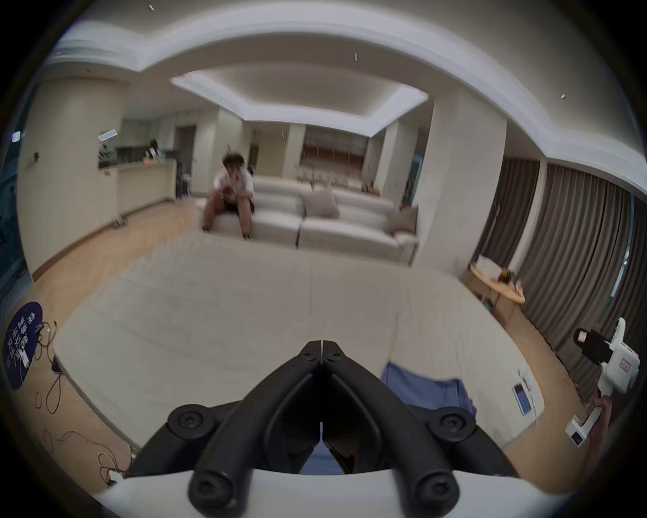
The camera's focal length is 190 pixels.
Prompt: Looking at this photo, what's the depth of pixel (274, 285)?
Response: The depth is 0.75 m.

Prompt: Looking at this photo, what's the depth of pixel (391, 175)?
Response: The depth is 3.46 m.

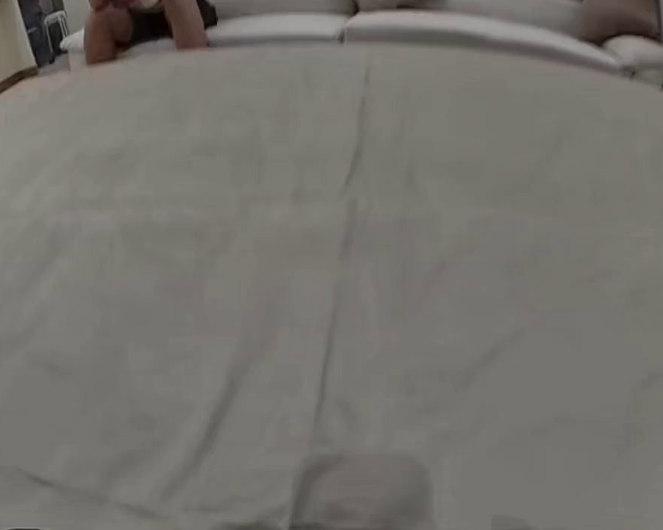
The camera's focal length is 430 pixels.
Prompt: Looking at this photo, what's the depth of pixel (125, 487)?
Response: The depth is 0.14 m.

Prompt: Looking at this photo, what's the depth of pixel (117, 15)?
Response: The depth is 1.53 m.

